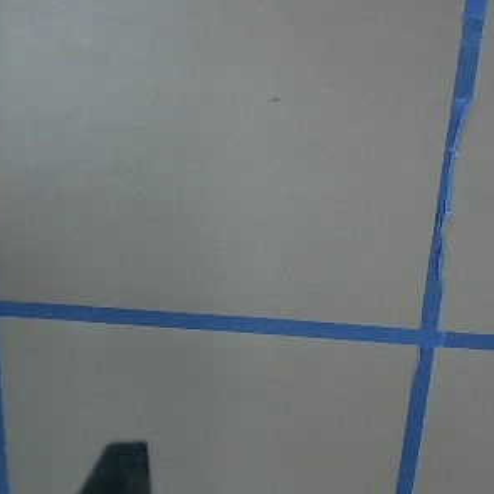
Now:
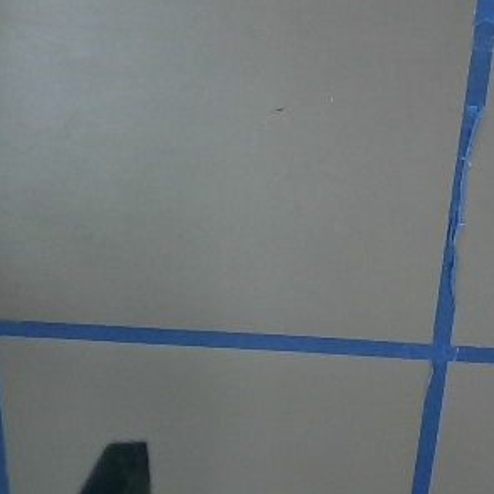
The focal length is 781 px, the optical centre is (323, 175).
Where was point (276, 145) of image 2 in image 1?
[272, 134]
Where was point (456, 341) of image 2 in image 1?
[442, 327]
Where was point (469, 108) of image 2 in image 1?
[457, 101]
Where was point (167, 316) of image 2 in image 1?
[164, 299]
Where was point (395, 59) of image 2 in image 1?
[387, 53]
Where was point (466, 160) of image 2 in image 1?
[454, 151]
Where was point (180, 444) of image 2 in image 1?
[174, 425]
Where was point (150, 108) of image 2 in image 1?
[151, 96]
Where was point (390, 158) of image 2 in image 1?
[381, 148]
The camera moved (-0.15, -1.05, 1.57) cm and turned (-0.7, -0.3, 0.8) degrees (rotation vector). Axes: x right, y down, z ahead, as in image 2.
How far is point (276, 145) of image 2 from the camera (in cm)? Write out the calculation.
In image 1: (272, 134)
Lens distortion: small
Without the rotation = (272, 134) rotated by (0.7, 0.3, -0.8) degrees = (275, 125)
Shift in y = 125 − 145 = -20 px
Pixels from centre = 125 − 175 = -50 px
Depth = (focal length × move down − pixels from centre × move ahead) / shift = (781 × (-1.05) − (-50) × 1.57) / (-20) = (-820.05 − (-78.5)) / (-20) = -741.55 / (-20) = 37.1 cm
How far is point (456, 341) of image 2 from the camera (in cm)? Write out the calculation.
In image 1: (442, 327)
Lens distortion: small
Without the rotation = (442, 327) rotated by (0.7, 0.3, -0.8) degrees = (448, 316)
Shift in y = 316 − 341 = -25 px
Pixels from centre = 316 − 175 = 141 px
Depth = (focal length × move down − pixels from centre × move ahead) / shift = (781 × (-1.05) − 141 × 1.57) / (-25) = (-820.05 − 221.37) / (-25) = -1041.42 / (-25) = 41.7 cm
